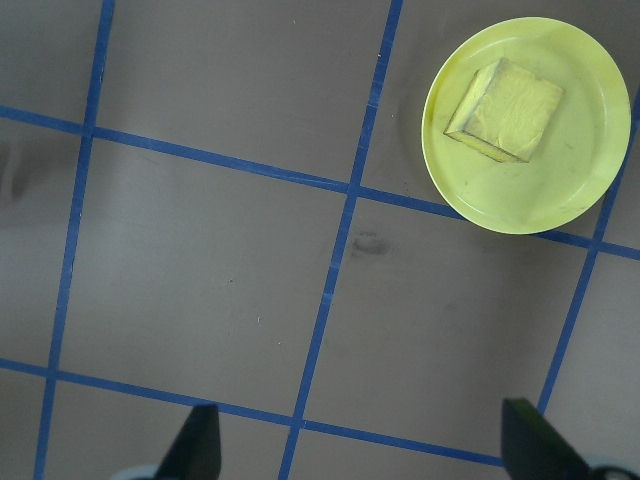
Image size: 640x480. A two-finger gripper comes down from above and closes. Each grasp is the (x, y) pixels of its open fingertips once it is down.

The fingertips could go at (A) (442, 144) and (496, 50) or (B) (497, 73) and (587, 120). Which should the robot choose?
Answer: A

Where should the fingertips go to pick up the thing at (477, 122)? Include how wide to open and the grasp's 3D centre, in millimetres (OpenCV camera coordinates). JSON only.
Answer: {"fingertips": [[464, 158], [513, 57]], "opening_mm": 89, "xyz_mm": [137, -108, 384]}

